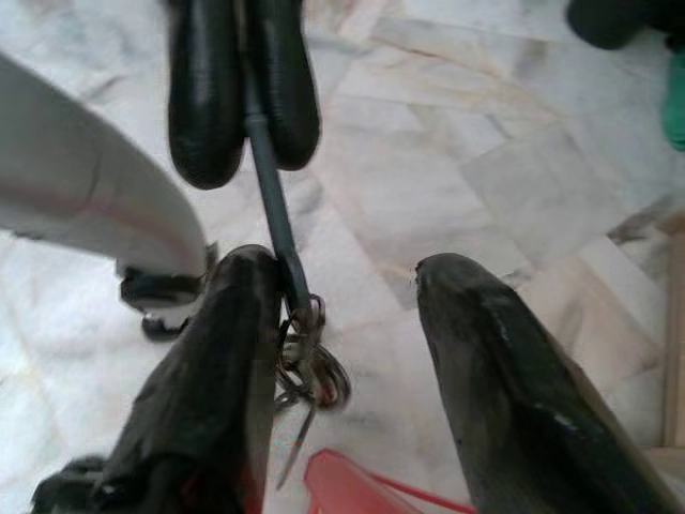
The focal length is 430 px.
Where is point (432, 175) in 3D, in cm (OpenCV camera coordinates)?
(21.1, -17.9, 100.7)

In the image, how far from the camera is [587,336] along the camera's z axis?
35.75 inches

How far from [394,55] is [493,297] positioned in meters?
1.210

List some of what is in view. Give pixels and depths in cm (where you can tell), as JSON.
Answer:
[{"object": "hook", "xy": [273, 205], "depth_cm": 10.8}, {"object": "keys", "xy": [311, 375]}]

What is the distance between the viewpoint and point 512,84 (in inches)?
46.24

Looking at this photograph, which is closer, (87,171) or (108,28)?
(87,171)

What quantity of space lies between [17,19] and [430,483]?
1.309m

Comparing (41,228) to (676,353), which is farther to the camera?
(676,353)

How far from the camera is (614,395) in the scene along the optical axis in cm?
87.5

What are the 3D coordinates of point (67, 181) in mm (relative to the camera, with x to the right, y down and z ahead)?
(-162, -42, 254)

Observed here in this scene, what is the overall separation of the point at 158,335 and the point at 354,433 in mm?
379

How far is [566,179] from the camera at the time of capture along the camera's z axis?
106.0cm

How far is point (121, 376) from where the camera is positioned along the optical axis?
2.398 feet

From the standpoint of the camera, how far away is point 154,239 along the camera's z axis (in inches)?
13.87

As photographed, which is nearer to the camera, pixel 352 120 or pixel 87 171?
pixel 87 171

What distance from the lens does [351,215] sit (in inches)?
36.75

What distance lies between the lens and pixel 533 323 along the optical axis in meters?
0.068

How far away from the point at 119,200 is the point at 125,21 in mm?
966
